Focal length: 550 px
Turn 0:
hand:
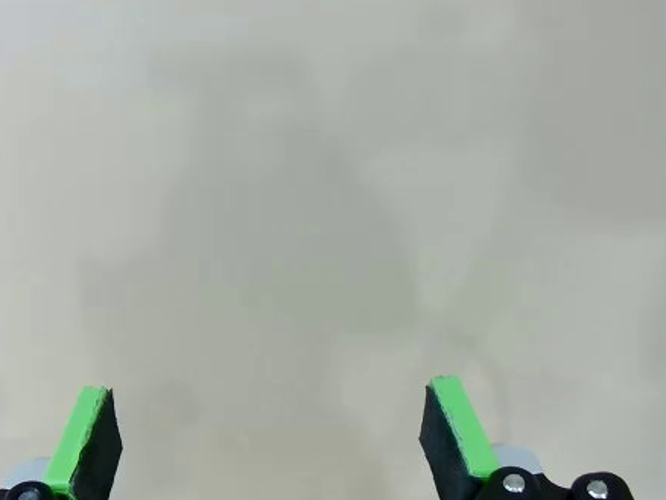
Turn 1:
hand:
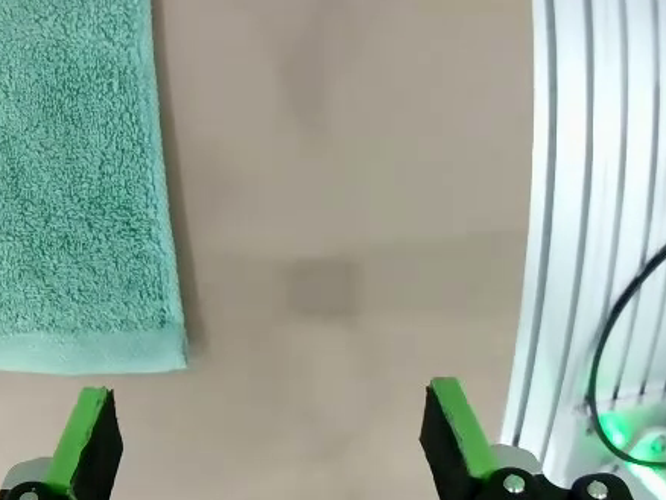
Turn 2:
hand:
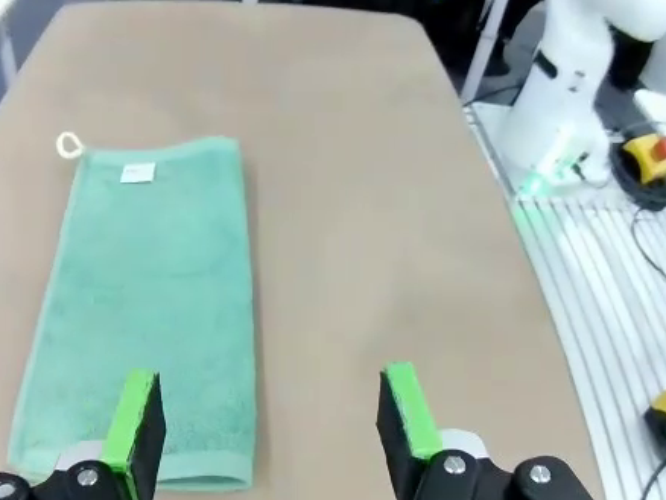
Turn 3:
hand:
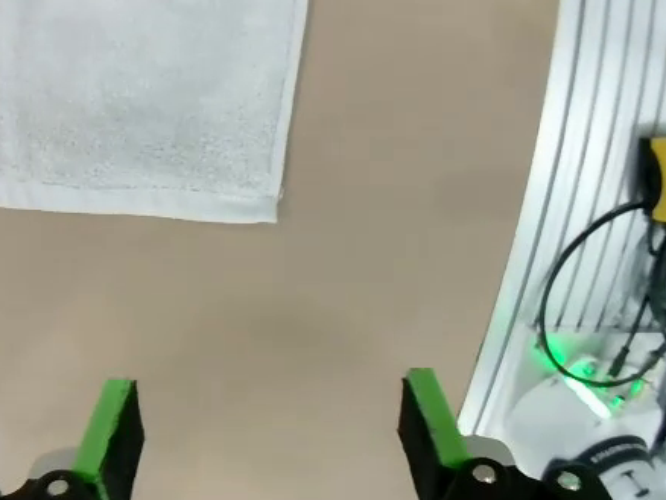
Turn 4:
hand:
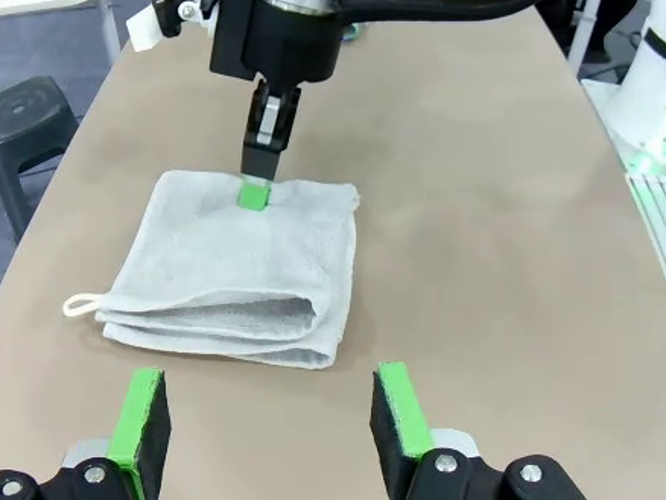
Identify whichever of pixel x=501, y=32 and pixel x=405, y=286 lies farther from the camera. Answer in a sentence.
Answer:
Pixel x=501, y=32 is more distant.
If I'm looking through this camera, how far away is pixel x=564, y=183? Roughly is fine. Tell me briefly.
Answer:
53 centimeters from the camera.
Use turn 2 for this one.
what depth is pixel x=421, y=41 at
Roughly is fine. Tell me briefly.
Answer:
Roughly 83 centimeters.
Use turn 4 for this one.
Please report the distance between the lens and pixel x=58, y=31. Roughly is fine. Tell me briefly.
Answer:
Maybe 249 centimeters.
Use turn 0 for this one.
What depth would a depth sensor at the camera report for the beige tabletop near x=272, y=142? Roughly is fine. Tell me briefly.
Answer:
Close to 26 centimeters.
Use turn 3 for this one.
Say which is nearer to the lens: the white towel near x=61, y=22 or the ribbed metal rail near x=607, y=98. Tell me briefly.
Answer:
Looks like the white towel.
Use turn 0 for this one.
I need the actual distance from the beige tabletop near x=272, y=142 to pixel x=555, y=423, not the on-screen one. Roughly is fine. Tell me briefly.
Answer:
Straight line: 20 centimeters.
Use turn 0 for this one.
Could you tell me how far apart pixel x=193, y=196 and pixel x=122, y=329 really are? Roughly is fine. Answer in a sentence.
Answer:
The distance is about 7 centimeters.
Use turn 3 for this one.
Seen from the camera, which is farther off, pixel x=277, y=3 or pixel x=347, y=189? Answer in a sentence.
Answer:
Pixel x=347, y=189 is more distant.
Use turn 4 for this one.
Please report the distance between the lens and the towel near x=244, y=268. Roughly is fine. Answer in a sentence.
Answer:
The camera is 44 centimeters from the towel near x=244, y=268.
